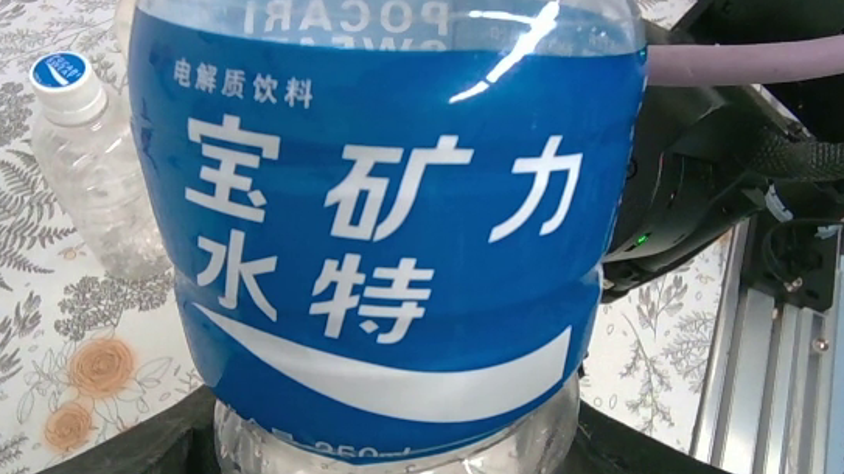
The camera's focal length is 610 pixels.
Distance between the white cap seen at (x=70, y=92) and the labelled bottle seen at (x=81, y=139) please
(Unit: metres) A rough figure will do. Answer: approx 0.03 m
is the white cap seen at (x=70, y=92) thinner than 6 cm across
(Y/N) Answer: Y
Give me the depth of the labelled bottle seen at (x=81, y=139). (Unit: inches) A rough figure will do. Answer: Maybe 12 in.
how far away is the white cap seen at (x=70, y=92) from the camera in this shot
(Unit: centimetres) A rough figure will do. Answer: The camera is 29 cm from the white cap seen at (x=70, y=92).
